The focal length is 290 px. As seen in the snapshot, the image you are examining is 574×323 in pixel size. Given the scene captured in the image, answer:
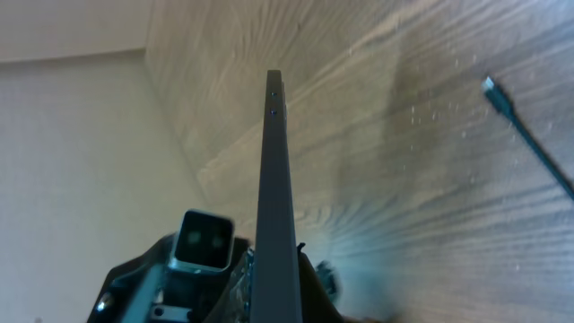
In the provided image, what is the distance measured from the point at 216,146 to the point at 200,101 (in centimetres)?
10.5

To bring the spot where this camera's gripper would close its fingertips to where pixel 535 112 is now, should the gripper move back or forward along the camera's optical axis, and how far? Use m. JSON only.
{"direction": "forward", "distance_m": 0.106}

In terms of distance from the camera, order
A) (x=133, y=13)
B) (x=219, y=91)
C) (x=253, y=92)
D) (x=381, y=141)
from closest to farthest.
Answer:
(x=381, y=141) → (x=253, y=92) → (x=219, y=91) → (x=133, y=13)

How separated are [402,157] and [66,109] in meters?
0.823

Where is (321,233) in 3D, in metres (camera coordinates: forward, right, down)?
(0.457, 0.058, 0.115)

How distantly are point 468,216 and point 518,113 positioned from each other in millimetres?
102

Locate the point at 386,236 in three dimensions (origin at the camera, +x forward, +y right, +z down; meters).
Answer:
(0.353, 0.124, 0.093)

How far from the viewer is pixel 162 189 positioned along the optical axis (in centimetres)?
82.0

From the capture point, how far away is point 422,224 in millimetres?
306

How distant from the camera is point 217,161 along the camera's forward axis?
68.7 cm

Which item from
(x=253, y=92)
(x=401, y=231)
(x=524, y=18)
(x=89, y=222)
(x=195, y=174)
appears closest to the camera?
(x=524, y=18)

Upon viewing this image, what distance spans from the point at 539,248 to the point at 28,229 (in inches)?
35.06

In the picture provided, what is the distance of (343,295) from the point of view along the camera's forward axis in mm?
472

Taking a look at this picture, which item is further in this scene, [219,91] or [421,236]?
[219,91]

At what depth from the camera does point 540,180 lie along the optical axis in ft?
0.699

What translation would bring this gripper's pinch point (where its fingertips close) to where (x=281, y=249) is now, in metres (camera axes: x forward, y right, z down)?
(-0.023, -0.001, -0.013)

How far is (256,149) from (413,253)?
30.6 cm

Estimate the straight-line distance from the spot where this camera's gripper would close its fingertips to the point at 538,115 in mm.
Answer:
217

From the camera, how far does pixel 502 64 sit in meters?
0.206

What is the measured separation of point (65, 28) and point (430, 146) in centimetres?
75.0

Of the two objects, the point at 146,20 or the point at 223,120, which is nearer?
the point at 223,120

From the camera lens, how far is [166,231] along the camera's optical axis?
2.621ft

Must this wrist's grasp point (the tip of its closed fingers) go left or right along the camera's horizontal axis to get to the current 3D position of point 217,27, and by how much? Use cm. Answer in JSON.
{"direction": "left", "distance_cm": 11.1}

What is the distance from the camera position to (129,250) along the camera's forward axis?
2.440 feet

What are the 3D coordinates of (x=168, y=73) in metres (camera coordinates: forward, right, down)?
(0.745, -0.299, -0.224)

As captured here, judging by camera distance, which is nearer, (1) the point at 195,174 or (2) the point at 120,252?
(2) the point at 120,252

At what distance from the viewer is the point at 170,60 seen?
69.6 centimetres
